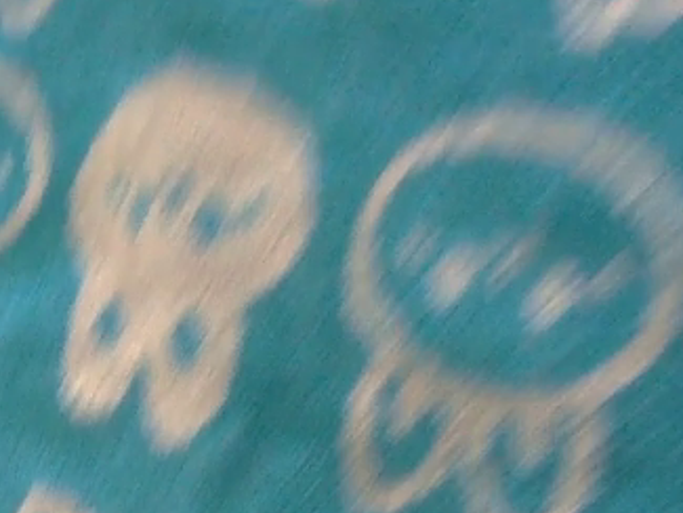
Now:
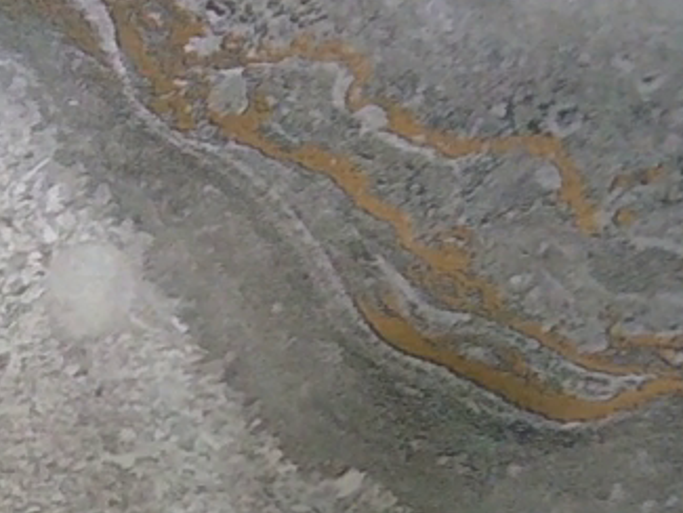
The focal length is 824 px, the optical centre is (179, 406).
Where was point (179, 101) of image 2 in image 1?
out of view
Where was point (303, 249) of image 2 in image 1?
out of view
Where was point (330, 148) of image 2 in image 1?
out of view
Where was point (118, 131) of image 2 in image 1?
out of view
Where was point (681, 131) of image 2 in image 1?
out of view
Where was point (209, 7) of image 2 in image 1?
out of view
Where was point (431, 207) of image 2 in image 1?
out of view
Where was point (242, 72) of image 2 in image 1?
out of view
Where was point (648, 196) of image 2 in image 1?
out of view
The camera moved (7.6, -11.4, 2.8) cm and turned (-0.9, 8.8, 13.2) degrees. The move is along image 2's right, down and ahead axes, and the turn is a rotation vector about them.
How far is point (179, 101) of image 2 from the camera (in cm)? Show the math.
Same point in image 1: out of view, so can't triangulate
Estimated depth ≈ 9.9 cm
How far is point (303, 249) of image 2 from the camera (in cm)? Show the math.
Same point in image 1: out of view, so can't triangulate
Estimated depth ≈ 9.6 cm
